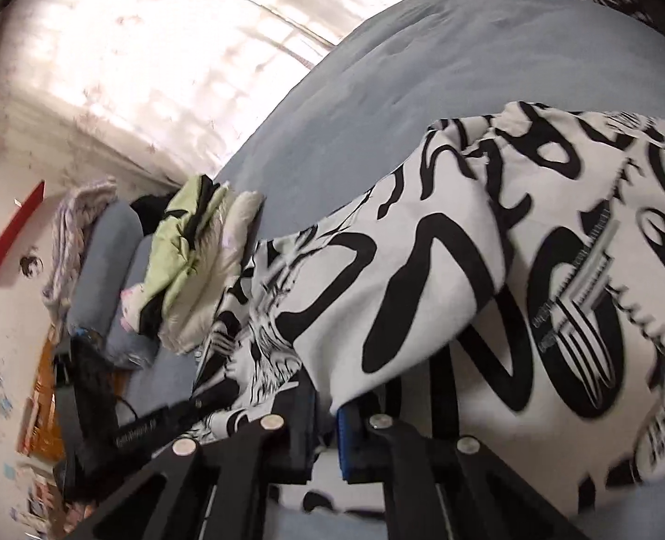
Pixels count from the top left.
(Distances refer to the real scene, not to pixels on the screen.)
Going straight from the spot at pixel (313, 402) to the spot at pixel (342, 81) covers 66 cm.
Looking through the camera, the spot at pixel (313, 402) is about 9 cm away.
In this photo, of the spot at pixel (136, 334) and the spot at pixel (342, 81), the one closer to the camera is the spot at pixel (342, 81).
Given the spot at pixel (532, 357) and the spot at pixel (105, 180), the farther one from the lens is the spot at pixel (105, 180).
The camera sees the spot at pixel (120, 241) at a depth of 85 cm.
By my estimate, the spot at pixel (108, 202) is 87 cm from the camera.
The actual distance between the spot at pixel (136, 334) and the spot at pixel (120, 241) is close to 37 cm.
